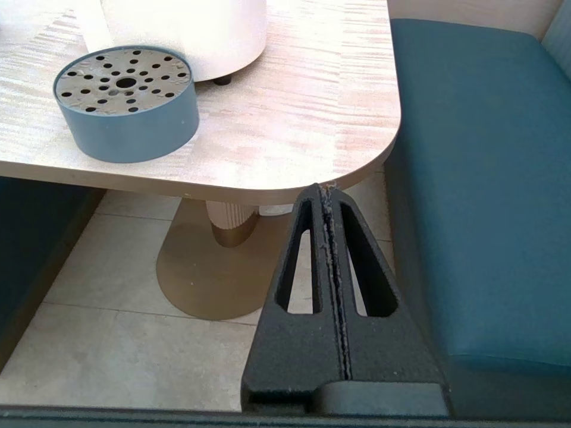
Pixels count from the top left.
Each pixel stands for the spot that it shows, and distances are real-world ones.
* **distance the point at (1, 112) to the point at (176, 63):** 19 centimetres
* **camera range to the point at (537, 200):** 68 centimetres
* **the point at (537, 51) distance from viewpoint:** 106 centimetres
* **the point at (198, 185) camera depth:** 32 centimetres
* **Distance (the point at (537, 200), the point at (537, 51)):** 63 centimetres
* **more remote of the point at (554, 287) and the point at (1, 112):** the point at (554, 287)
